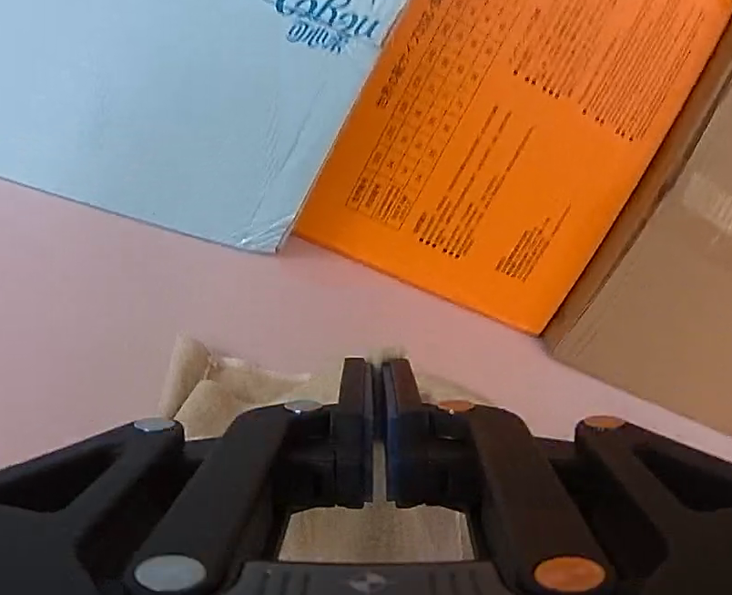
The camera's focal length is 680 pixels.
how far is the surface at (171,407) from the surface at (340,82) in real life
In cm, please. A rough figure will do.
Around 19 centimetres

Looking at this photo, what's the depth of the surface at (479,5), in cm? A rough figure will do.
Around 38 centimetres

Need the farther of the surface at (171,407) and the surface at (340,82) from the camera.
The surface at (340,82)

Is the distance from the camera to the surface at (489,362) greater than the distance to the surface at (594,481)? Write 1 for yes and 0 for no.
1

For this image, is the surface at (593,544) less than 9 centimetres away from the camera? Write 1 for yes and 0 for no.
1

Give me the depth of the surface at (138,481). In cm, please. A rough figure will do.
Around 8 centimetres

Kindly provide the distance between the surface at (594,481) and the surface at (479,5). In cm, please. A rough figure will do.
Around 36 centimetres

